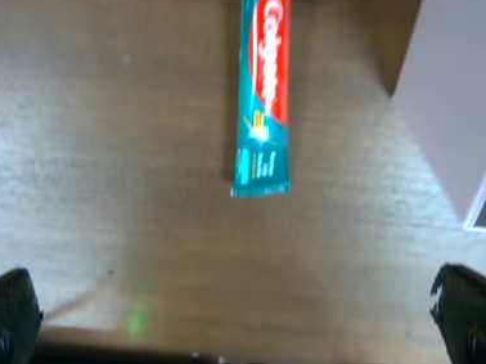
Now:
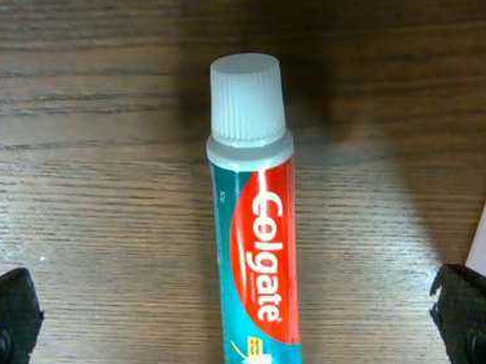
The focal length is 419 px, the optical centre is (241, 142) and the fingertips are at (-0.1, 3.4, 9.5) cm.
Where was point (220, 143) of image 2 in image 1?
out of view
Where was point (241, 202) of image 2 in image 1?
[257, 7]
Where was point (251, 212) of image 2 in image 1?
[263, 15]
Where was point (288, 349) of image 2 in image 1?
[280, 127]
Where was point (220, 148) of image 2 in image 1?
out of view
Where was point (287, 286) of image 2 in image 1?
[282, 73]
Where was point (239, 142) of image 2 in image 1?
out of view
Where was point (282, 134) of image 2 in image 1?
out of view
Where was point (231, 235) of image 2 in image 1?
[249, 30]
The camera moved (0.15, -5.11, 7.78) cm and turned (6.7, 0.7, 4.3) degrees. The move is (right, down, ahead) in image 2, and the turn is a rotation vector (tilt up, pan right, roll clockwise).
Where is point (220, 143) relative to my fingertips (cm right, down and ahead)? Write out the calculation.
Same point in image 1: out of view, so can't triangulate
Depth by eye: about 10.1 cm
Right of the camera = (x - centre x) * depth / focal length = (220 - 241) * 10.1 / 419 = -0.5 cm
Down from the camera = (y - centre y) * depth / focal length = (143 - 142) * 10.1 / 419 = 0.0 cm
Offset = (right, down, depth) - fingertips = (-0.5, 0.0, 10.1) - (-0.1, 3.4, 9.5) = (-0.4, -3.4, 0.6) cm
Between the fingers? no
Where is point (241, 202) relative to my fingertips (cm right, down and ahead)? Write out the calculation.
Same point in image 1: (257, 7)
Lens distortion: small
With the camera's turn undone = (257, 7) rotated by (-6.7, -0.7, -4.3) degrees = (243, 59)
Disparity in y = 59 - 202 = -143 px
Pixels from centre = 59 - 142 = -83 px
Depth = (focal length * move down - pixels from centre * move ahead) / disparity = (419 * (-5.11) - (-83) * 7.78) / (-143) = (-2141.09 - (-645.74)) / (-143) = -1495.35 / (-143) = 10.5 cm
Right of the camera = (x - centre x) * depth / focal length = (241 - 241) * 10.5 / 419 = 0.0 cm
Down from the camera = (y - centre y) * depth / focal length = (202 - 142) * 10.5 / 419 = 1.5 cm
Offset = (right, down, depth) - fingertips = (0.0, 1.5, 10.5) - (-0.1, 3.4, 9.5) = (0.1, -1.9, 1.0) cm
Between the fingers? no
